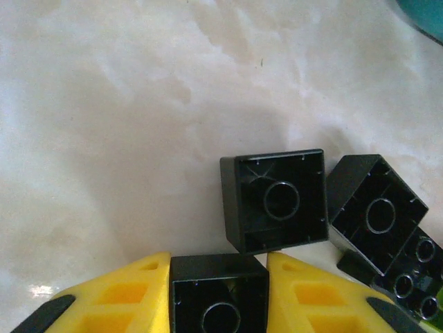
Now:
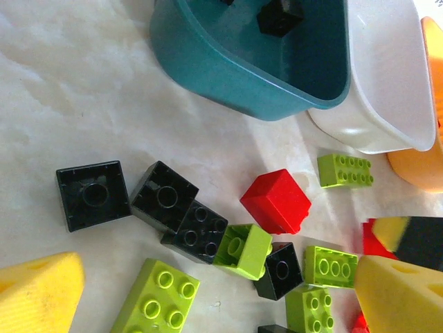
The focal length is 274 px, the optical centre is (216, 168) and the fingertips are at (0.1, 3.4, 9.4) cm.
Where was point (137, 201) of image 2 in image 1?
[337, 218]
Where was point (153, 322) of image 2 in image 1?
out of view
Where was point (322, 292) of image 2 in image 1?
out of view
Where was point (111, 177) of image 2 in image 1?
[301, 173]
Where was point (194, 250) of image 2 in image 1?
[404, 306]
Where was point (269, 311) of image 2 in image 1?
out of view
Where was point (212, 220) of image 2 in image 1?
[435, 261]
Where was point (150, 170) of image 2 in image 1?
[361, 168]
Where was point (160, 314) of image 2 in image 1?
out of view
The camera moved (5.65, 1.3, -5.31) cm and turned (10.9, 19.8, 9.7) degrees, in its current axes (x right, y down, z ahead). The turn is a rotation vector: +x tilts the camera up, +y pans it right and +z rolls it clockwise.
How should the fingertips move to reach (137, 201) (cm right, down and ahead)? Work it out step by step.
In image 1: (337, 218)
Lens distortion: small
Without the rotation = (337, 218) rotated by (-10.9, -19.8, -9.7) degrees = (249, 255)
Parallax in x = 249 − 137 = 112 px
Pixels from centre = 249 − 216 = 33 px
Depth = (focal length × move right − pixels from centre × move ahead) / parallax = (274 × 5.65 − 33 × (-5.31)) / 112 = (1548.1 − (-175.23)) / 112 = 1723.33 / 112 = 15.4 cm
Right of the camera = (x − centre x) × depth / focal length = (137 − 216) × 15.4 / 274 = -4.4 cm
Down from the camera = (y − centre y) × depth / focal length = (201 − 168) × 15.4 / 274 = 1.9 cm
From the fingertips = (right, down, depth) − fingertips = (-4.4, 1.9, 15.4) − (0.1, 3.4, 9.4) = (-4.5, -1.5, 6.0) cm
If I closed now, would that point be between the fingertips? no
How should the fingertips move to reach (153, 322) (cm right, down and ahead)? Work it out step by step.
In image 1: out of view, so can't triangulate
Depth by eye ≈ 14.5 cm
Right of the camera = (x − centre x) × depth / focal length = (153 − 216) × 14.5 / 274 = -3.3 cm
Down from the camera = (y − centre y) × depth / focal length = (322 − 168) × 14.5 / 274 = 8.1 cm
From the fingertips = (right, down, depth) − fingertips = (-3.3, 8.1, 14.5) − (0.1, 3.4, 9.4) = (-3.4, 4.7, 5.1) cm
If I closed now, would that point be between the fingertips? no
